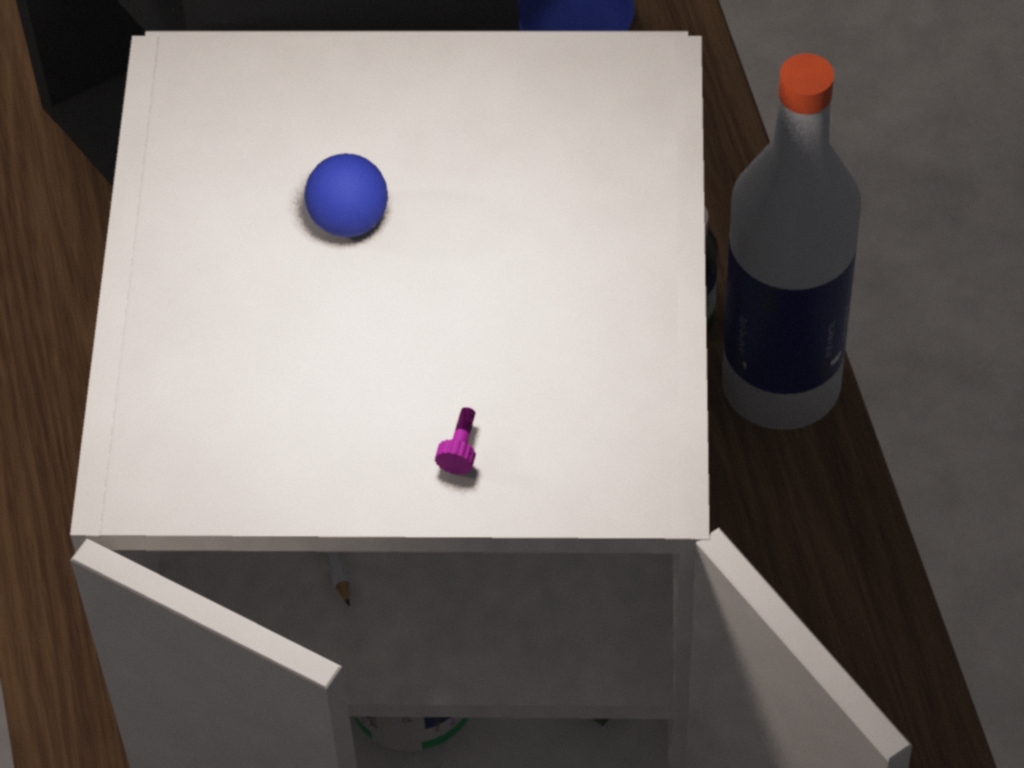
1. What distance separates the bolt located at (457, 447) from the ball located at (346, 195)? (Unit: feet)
0.5 feet
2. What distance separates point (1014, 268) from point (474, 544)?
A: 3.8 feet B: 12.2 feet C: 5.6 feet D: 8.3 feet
C
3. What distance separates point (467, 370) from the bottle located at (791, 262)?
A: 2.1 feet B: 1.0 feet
B
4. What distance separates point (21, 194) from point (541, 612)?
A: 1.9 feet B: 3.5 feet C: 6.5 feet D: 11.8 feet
A
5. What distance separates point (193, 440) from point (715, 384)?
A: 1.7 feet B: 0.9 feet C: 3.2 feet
A
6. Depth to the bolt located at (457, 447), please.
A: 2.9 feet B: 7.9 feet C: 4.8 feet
C
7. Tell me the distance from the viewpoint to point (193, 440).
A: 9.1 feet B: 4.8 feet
B
